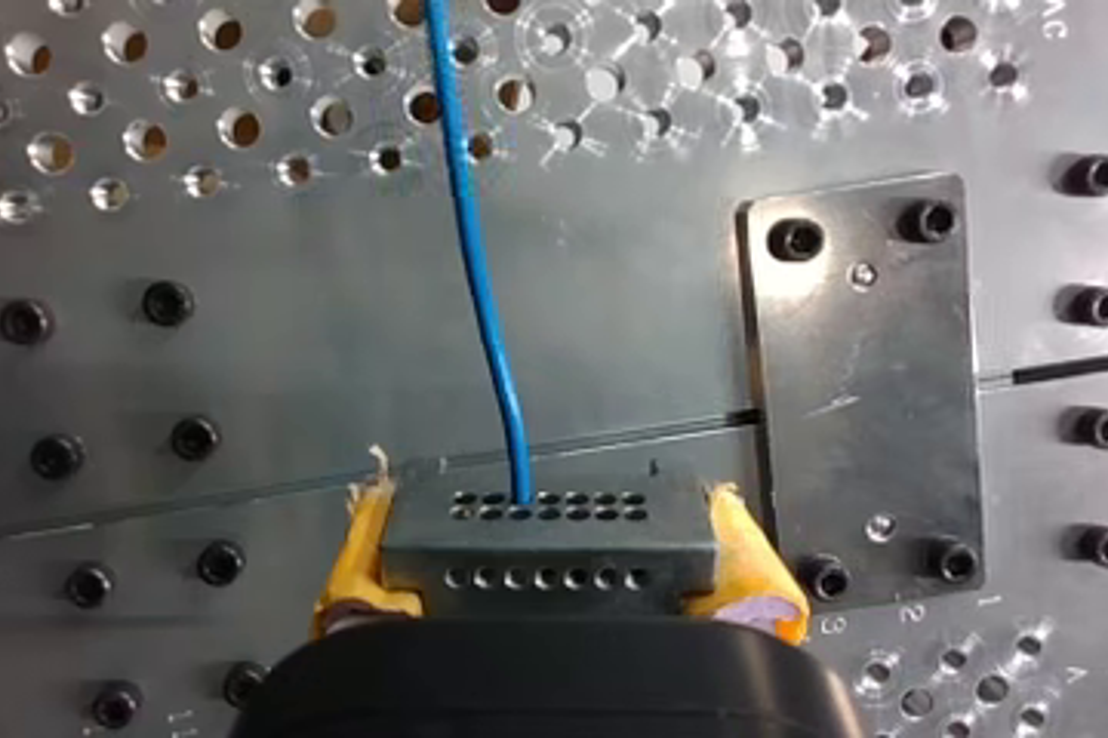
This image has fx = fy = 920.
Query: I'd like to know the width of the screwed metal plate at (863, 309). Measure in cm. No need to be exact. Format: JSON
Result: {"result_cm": 5}
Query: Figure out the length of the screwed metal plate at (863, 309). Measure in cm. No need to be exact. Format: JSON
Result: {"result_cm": 10}
